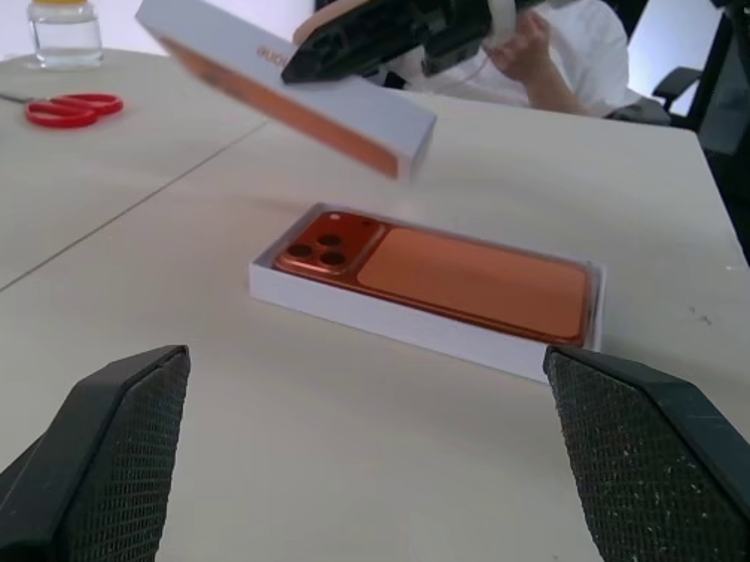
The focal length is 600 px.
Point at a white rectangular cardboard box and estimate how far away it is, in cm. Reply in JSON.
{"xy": [351, 116], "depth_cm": 33.2}
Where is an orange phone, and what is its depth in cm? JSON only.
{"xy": [484, 284], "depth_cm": 30.6}
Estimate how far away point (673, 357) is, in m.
0.29
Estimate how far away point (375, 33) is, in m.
0.30
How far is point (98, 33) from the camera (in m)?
0.73
